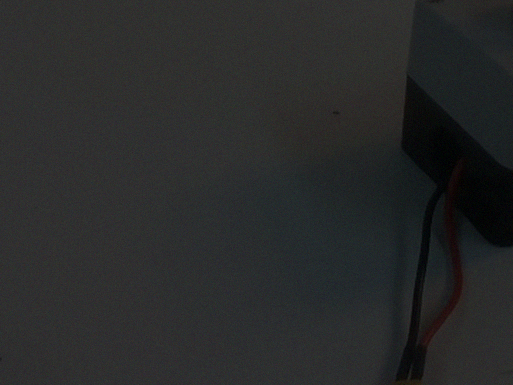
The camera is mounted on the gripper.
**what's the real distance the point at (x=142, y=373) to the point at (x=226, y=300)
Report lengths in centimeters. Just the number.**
3.8

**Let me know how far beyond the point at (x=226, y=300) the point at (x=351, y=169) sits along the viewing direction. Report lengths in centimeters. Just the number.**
5.0

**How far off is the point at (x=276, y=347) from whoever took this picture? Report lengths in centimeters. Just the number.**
27.6

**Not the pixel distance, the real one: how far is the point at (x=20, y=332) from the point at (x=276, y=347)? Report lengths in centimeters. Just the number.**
8.4

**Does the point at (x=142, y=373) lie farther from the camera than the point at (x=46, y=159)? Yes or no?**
No

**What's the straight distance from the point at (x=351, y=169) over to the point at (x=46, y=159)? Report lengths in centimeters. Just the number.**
12.4

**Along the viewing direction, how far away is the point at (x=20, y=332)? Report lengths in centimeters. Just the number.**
28.6

